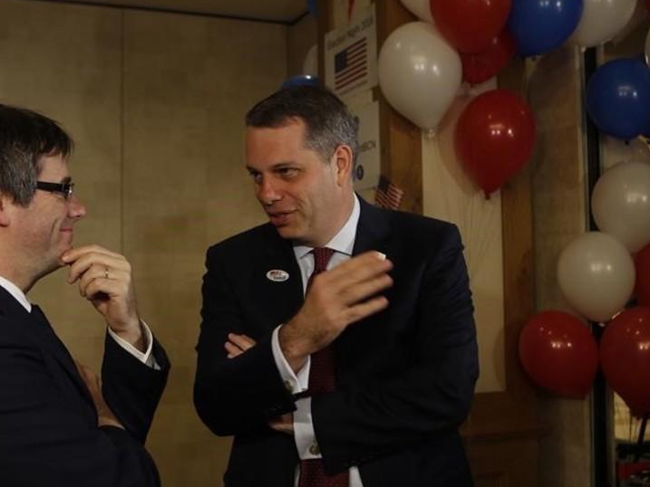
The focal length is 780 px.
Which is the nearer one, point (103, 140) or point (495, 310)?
point (495, 310)

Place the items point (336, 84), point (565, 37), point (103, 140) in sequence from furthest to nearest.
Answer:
point (103, 140) → point (336, 84) → point (565, 37)

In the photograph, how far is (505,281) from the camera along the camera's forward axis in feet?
9.70

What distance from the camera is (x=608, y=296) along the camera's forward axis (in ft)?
8.35

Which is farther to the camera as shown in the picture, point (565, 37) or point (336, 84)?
point (336, 84)

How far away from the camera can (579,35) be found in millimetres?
2674

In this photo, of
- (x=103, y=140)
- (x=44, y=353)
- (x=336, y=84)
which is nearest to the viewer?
(x=44, y=353)

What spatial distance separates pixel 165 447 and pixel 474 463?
8.69ft

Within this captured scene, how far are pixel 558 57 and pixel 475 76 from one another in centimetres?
42

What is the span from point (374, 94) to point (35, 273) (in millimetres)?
1824

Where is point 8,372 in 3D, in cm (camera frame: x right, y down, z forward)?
(-47, 19, 113)

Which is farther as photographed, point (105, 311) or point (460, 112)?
point (460, 112)

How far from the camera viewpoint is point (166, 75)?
5.09 meters

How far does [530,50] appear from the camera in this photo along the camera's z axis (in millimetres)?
2651

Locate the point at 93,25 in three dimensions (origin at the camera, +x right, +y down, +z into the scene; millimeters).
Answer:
(-1493, -1408, 4911)

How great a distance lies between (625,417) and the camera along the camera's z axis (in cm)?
282

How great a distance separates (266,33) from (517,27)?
3.07 m

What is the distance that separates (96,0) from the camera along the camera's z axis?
4861 millimetres

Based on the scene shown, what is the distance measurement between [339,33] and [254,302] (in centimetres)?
177

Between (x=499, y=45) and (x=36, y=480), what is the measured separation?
217cm

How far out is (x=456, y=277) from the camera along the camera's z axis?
171 cm

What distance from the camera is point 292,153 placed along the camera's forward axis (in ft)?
5.54

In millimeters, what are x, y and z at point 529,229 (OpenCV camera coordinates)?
(770, -55, 2996)
